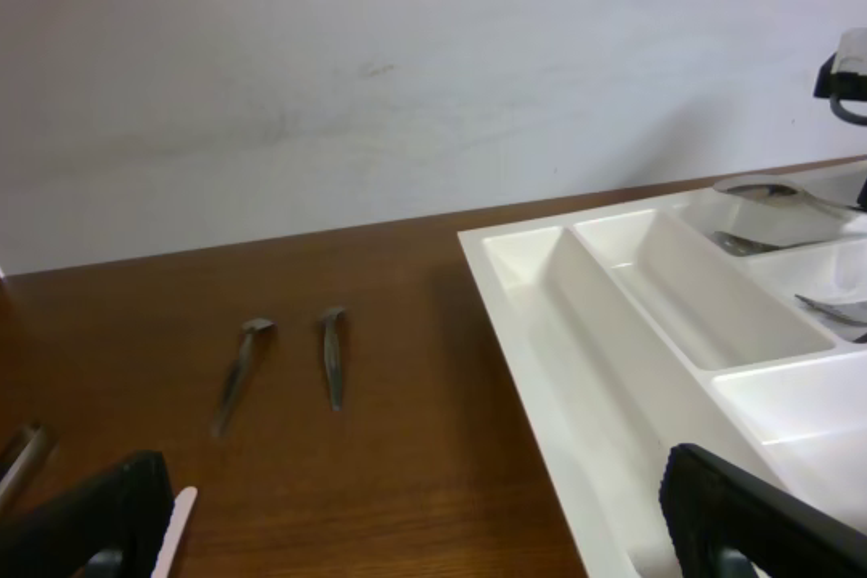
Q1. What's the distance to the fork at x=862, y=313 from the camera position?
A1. 35.7cm

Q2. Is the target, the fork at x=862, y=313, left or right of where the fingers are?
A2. right

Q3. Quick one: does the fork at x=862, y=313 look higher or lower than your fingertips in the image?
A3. higher

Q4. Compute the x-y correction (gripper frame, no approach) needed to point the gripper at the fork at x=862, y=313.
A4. 30.6cm to the right and 9.9cm down

